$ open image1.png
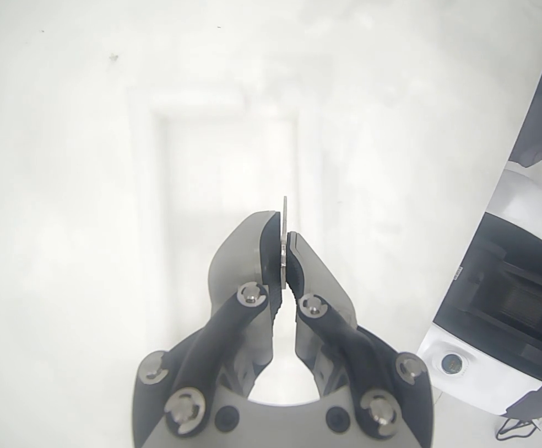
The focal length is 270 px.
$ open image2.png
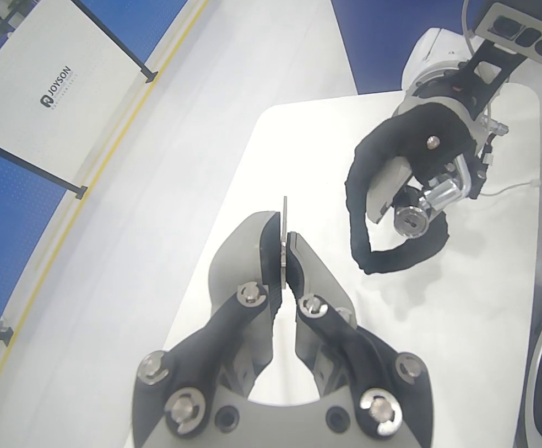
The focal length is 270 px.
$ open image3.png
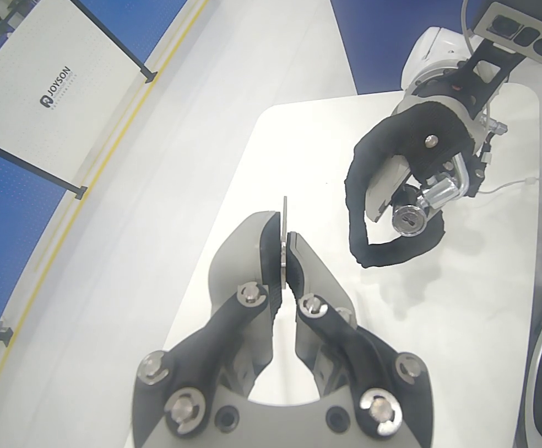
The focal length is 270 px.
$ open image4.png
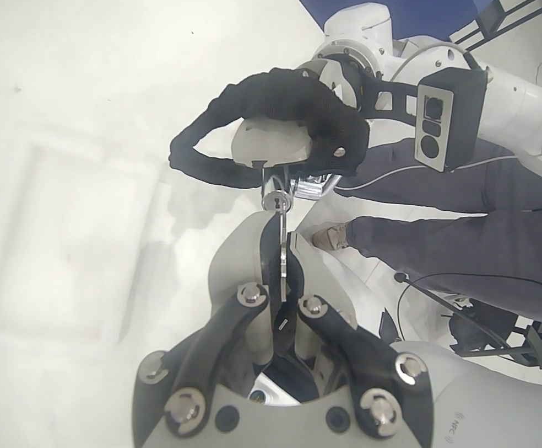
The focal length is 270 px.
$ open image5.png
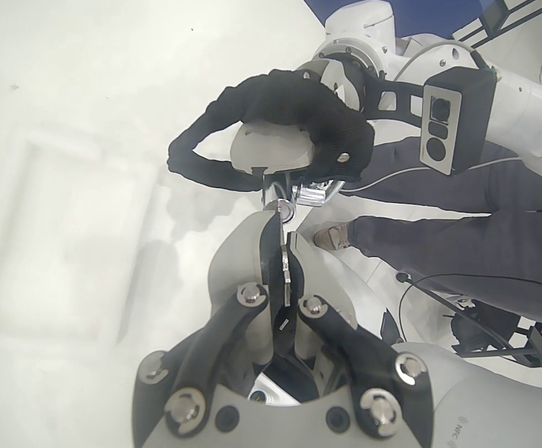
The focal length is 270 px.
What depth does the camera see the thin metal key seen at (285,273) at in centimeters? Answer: 11.5 cm
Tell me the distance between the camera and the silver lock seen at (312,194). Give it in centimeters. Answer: 16.3 cm
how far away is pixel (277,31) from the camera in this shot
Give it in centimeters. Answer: 48.0 cm
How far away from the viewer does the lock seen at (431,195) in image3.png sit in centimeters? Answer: 15.5 cm
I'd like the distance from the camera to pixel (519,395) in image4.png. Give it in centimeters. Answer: 27.4 cm
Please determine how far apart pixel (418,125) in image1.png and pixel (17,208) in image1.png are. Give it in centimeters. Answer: 42.1 cm
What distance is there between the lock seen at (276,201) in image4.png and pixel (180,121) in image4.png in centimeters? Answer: 32.6 cm
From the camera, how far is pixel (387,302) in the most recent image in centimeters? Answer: 142.8 cm
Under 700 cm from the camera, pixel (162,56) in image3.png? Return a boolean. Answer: true
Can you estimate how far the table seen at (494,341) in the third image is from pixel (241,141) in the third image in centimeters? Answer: 162.7 cm
